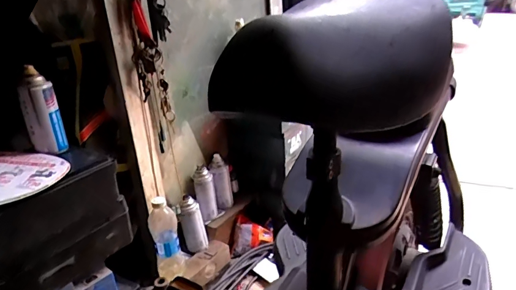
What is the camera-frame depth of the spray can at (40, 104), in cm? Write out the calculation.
Opposite edges: (28, 64), (52, 153)
Real size across the view ~ 18.4 cm
Size in the image = sqrt((52 - 28)**2 + (153 - 64)**2) = 92 px
Focal length ~ 390 px
Distance from the camera = focal length * real size / size in the image = 390 * 18.4 / 92 = 78.0 cm
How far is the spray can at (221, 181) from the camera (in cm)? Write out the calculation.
Opposite edges: (215, 153), (228, 208)
Real size across the view ~ 16.7 cm
Size in the image = sqrt((228 - 215)**2 + (208 - 153)**2) = 57 px
Distance from the camera = focal length * real size / size in the image = 390 * 16.7 / 57 = 114.3 cm
